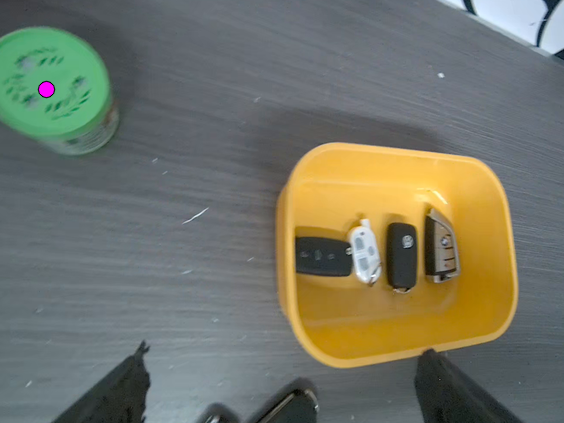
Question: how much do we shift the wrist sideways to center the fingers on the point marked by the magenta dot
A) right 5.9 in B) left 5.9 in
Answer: B)

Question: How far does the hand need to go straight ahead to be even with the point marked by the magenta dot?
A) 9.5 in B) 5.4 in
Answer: B)

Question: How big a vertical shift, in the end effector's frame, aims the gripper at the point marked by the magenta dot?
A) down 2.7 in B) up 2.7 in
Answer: B)

